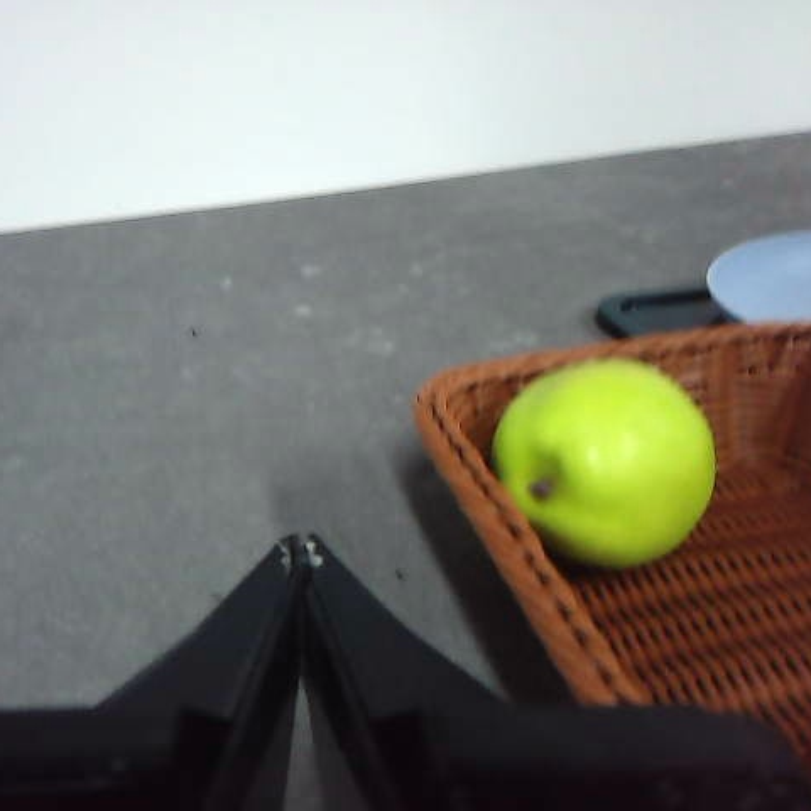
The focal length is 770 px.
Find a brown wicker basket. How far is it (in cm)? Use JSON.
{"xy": [717, 625], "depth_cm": 26.1}
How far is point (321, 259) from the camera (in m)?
0.618
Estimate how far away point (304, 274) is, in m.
0.592
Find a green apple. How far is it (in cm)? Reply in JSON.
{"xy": [604, 448], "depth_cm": 24.7}
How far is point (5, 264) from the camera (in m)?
0.661
